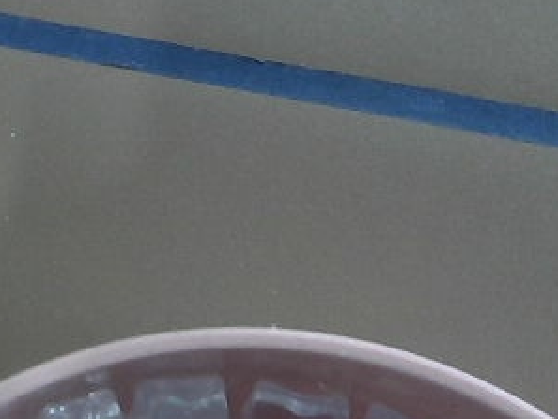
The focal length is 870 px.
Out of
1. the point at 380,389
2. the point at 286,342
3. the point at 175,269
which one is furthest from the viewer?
the point at 175,269

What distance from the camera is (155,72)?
0.256 m

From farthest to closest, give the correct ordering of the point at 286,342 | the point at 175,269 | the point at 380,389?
the point at 175,269 > the point at 380,389 > the point at 286,342

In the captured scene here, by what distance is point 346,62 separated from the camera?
258 mm

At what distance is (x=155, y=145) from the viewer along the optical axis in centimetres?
25.4

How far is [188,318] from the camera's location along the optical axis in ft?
0.826

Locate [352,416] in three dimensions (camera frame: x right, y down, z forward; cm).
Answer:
(1.7, 4.8, 20.5)

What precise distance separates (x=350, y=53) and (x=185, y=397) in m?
0.115

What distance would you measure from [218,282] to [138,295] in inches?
0.94

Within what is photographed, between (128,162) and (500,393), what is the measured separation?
5.34 inches

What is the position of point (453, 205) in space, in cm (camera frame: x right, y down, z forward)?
(5.0, -0.1, 25.7)

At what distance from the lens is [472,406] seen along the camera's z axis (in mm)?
165

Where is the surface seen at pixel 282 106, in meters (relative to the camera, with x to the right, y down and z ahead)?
(0.001, -0.030, 0.256)

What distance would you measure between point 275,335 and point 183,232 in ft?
0.335

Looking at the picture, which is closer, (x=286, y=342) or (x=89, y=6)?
(x=286, y=342)

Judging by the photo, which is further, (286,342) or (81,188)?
(81,188)

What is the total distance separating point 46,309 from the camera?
0.821 ft

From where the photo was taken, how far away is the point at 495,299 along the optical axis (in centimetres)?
25.5

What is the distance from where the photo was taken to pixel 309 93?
0.257 metres

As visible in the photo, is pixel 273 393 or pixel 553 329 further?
pixel 553 329

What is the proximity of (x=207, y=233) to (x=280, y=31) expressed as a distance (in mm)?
64

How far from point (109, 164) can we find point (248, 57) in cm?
5.2

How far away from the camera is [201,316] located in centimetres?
25.2
